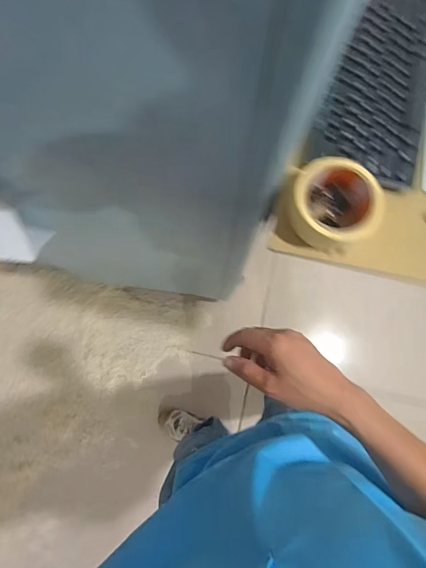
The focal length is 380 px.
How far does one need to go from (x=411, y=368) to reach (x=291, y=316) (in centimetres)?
53.0

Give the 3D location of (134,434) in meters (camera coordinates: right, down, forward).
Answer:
(-0.282, 0.543, 1.425)

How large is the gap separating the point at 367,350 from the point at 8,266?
1.497 m

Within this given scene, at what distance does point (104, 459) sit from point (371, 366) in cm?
112.9

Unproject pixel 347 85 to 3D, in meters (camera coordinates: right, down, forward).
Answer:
(0.172, -0.255, 0.462)

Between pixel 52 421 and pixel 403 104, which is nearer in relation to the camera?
pixel 403 104

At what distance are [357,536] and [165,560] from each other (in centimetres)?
15.6

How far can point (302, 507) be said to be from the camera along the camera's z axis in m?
0.322

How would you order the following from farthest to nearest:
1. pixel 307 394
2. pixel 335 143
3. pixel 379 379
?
pixel 379 379
pixel 335 143
pixel 307 394

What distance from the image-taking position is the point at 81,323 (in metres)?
1.462

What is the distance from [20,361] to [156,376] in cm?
49.4

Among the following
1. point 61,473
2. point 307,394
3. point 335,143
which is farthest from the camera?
point 61,473

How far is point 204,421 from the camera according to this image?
51.91 inches

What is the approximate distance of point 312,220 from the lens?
0.404 m

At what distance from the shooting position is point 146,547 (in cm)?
34.7

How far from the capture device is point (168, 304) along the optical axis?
148.5cm

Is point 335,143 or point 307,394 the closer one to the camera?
point 307,394

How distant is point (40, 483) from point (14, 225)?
109.6 centimetres

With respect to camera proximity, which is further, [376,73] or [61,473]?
[61,473]

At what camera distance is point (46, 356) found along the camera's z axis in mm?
1440

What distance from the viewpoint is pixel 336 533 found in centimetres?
28.3

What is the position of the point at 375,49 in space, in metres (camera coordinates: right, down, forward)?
(0.216, -0.312, 0.474)

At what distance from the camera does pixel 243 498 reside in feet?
1.180
